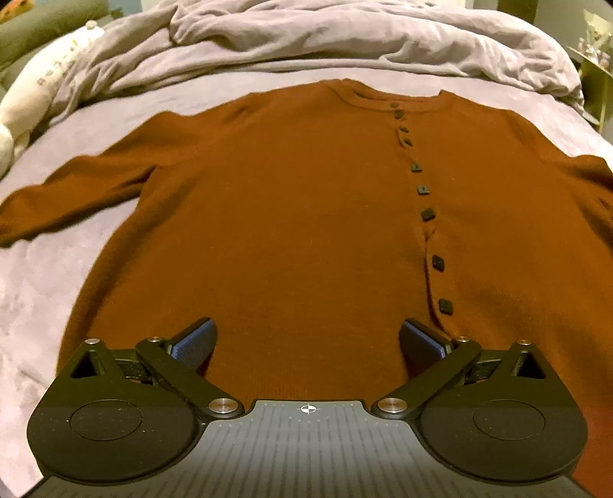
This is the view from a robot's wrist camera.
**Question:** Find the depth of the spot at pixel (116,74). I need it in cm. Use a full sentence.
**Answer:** The z-distance from the camera to the spot at pixel (116,74) is 47.8 cm.

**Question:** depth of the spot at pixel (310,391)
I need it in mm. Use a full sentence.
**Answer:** The spot at pixel (310,391) is at a depth of 130 mm.

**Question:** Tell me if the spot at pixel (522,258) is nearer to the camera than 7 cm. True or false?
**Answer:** False

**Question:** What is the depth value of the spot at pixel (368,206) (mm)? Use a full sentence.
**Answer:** From the viewpoint of this photo, the spot at pixel (368,206) is 213 mm away.

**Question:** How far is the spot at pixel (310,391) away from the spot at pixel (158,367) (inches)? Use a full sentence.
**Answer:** The actual distance between the spot at pixel (310,391) and the spot at pixel (158,367) is close to 3.2 in.

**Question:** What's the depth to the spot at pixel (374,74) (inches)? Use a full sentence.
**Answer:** In camera coordinates, the spot at pixel (374,74) has a depth of 16.9 in.

